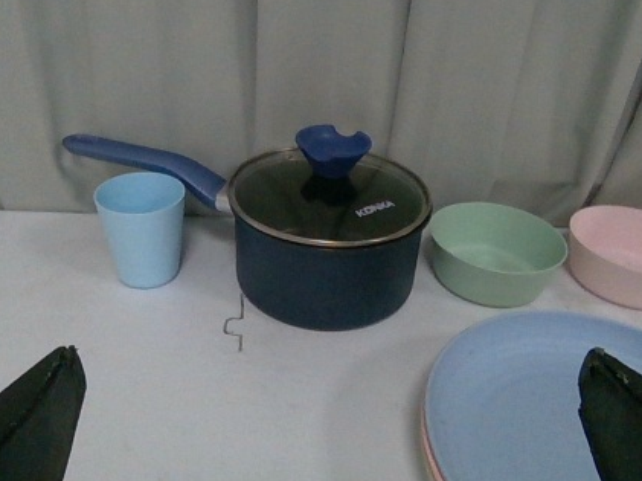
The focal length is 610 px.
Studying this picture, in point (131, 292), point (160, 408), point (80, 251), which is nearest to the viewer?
point (160, 408)

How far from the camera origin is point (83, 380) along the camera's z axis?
0.102m

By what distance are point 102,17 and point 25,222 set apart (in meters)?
0.245

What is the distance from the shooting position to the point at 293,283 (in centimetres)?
48.1

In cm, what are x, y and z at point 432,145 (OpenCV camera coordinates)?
(10.6, -9.1, 59.6)

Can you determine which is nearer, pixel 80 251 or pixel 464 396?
pixel 464 396

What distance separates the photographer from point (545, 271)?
0.526 meters

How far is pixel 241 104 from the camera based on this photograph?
56.1cm

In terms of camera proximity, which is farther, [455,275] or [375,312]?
[455,275]

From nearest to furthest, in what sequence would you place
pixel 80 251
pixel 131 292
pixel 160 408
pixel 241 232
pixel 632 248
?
pixel 160 408 < pixel 241 232 < pixel 131 292 < pixel 80 251 < pixel 632 248

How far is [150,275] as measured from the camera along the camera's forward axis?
0.529 m

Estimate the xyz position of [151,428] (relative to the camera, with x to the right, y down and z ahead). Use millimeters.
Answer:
(-115, 127, 407)

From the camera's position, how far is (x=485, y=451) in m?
0.406

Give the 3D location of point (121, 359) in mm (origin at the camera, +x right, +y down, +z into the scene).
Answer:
(-155, 92, 462)

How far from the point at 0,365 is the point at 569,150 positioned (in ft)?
1.809

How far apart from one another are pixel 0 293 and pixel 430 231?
39.7 cm

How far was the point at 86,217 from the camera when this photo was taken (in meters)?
0.631

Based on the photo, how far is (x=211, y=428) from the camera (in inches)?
16.20

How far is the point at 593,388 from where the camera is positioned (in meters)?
0.102

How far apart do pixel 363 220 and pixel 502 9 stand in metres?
0.215

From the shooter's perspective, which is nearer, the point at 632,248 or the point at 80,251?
the point at 80,251

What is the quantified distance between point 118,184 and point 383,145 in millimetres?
253

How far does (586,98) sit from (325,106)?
0.242m
